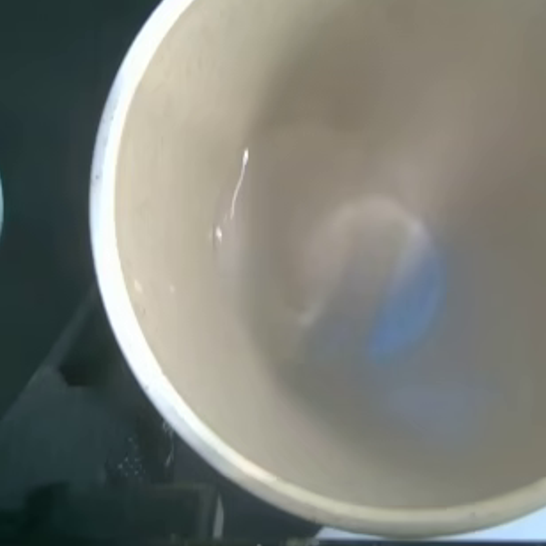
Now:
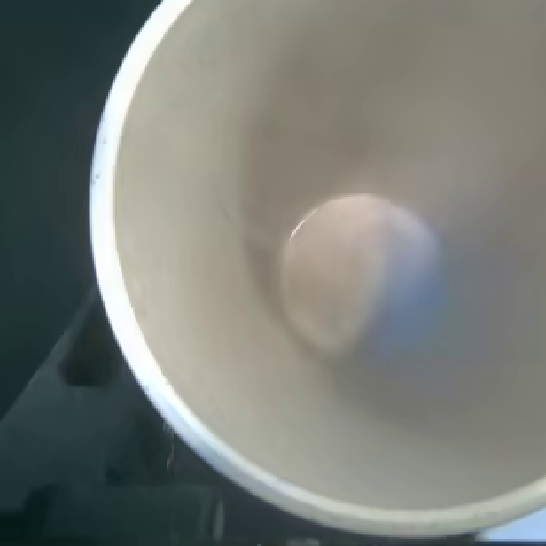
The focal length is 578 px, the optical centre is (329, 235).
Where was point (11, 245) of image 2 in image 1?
[56, 12]
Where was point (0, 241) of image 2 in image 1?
[48, 4]
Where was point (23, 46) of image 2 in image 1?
out of view
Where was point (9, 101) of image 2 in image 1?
out of view
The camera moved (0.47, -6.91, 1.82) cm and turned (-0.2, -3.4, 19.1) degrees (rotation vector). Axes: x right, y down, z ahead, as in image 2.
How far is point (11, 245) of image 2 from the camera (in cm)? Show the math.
Same point in image 1: (56, 12)
Lens distortion: small
Without the rotation = (56, 12) rotated by (0.2, 3.4, -19.1) degrees = (40, 109)
Disparity in y = 109 - 245 = -136 px
Pixels from centre = 109 - 235 = -126 px
Depth = (focal length * move down - pixels from centre * move ahead) / disparity = (578 * (-6.91) - (-126) * 1.82) / (-136) = (-3993.98 - (-229.32)) / (-136) = -3764.66 / (-136) = 27.7 cm
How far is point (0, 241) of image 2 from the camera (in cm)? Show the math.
Same point in image 1: (48, 4)
Lens distortion: small
Without the rotation = (48, 4) rotated by (0.2, 3.4, -19.1) degrees = (30, 105)
Disparity in y = 105 - 241 = -136 px
Pixels from centre = 105 - 235 = -130 px
Depth = (focal length * move down - pixels from centre * move ahead) / disparity = (578 * (-6.91) - (-130) * 1.82) / (-136) = (-3993.98 - (-236.6)) / (-136) = -3757.38 / (-136) = 27.6 cm
